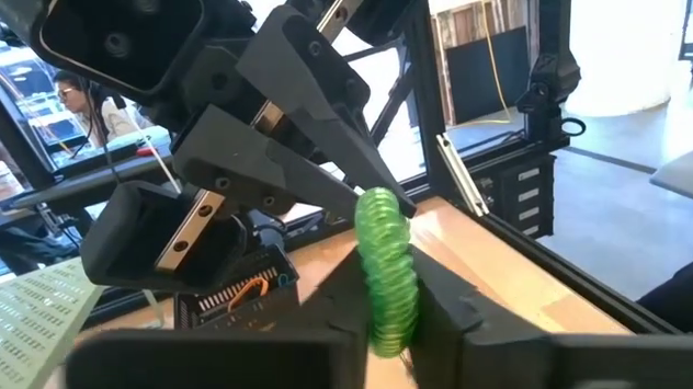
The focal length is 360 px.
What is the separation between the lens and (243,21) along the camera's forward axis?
5.76 inches

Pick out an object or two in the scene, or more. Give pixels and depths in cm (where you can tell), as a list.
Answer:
- wooden worktop (511, 271): 43.6 cm
- green coiled band (387, 271)

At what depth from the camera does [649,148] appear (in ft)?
7.152

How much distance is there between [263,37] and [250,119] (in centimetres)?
3.6

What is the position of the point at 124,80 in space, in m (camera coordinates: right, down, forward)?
(-0.082, -0.042, 0.131)

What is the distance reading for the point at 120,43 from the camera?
12.5cm

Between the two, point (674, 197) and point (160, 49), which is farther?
point (674, 197)

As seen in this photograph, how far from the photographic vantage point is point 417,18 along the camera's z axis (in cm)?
52.4

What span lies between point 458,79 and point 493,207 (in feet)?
8.915

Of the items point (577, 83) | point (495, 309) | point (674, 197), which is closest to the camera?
point (495, 309)

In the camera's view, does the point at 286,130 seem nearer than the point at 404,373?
Yes

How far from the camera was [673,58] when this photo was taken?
8.857 ft

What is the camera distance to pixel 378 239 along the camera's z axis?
3.36 inches

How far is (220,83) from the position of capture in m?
0.143

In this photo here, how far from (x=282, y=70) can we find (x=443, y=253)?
0.427 m

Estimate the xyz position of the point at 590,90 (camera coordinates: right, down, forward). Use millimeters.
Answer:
(1944, -829, 2791)

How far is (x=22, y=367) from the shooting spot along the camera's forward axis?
0.940 ft

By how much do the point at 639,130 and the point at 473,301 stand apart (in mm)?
3127
